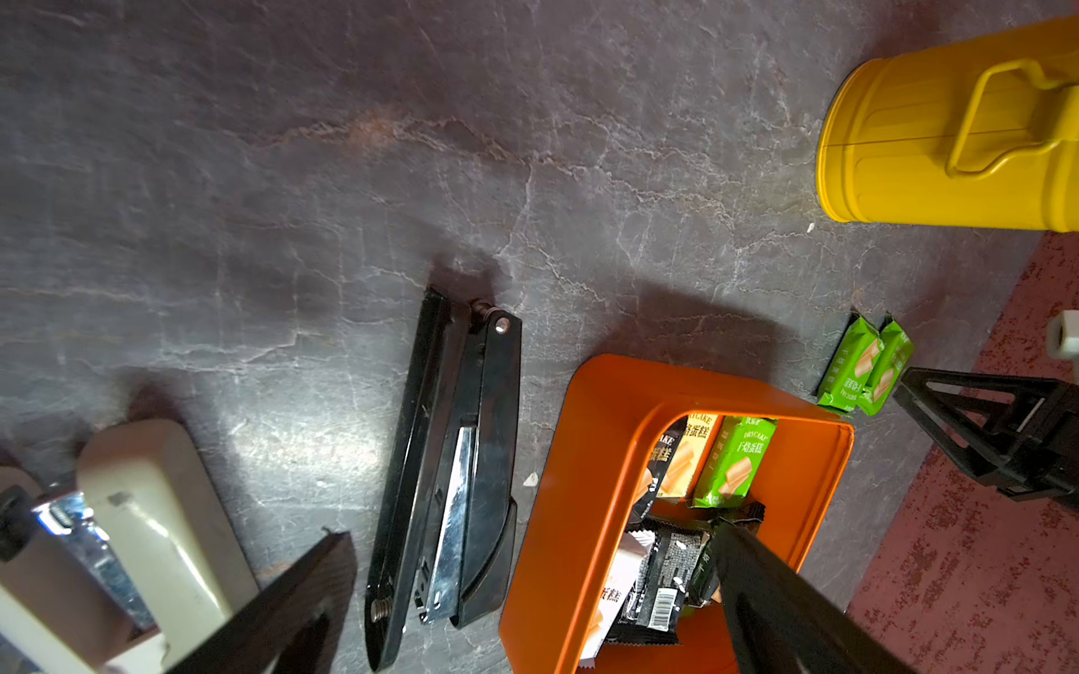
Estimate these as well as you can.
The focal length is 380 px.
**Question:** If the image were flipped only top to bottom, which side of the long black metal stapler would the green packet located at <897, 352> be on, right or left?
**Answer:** right

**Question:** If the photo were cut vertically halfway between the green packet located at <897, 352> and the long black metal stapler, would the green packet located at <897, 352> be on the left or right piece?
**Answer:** right

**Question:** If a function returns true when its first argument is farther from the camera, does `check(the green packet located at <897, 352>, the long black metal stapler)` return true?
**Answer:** yes

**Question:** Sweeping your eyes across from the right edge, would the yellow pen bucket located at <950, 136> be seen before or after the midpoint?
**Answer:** before

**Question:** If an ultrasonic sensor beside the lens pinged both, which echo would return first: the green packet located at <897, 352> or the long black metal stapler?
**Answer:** the long black metal stapler

